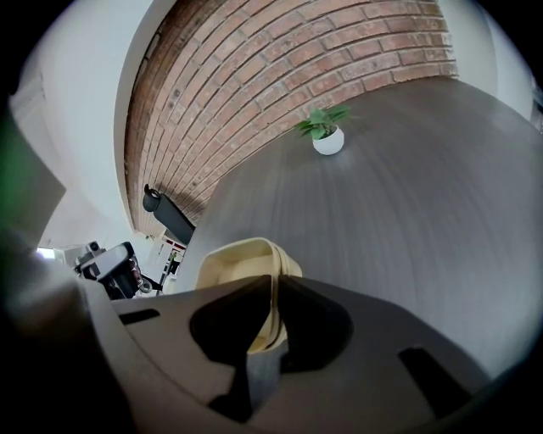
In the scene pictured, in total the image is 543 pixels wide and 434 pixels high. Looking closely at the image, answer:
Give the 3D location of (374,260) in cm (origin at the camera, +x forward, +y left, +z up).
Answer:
(11.2, -10.5, -5.2)

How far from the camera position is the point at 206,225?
45.4cm

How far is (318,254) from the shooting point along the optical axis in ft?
0.513

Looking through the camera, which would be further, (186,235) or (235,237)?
(186,235)

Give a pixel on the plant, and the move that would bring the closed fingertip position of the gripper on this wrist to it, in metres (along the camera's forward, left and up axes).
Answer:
(325, 134), offset (0.098, -0.097, 0.195)

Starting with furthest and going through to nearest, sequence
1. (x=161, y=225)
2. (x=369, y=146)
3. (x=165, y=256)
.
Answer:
(x=161, y=225) → (x=165, y=256) → (x=369, y=146)

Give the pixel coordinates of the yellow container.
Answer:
(232, 258)

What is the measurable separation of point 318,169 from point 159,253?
6.424 feet

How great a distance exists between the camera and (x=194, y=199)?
95.1 centimetres

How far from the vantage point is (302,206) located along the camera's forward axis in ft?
0.708

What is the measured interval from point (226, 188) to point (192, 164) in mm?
351

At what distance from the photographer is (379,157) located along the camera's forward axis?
165mm

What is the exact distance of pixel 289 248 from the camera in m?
0.188

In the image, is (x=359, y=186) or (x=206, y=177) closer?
(x=359, y=186)

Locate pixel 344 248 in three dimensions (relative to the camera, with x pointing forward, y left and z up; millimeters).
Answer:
(140, -82, -44)

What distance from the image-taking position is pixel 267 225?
244 millimetres

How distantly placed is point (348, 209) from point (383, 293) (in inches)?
4.32

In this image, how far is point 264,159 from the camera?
1.435 ft

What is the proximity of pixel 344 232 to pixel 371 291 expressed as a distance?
7.5 cm
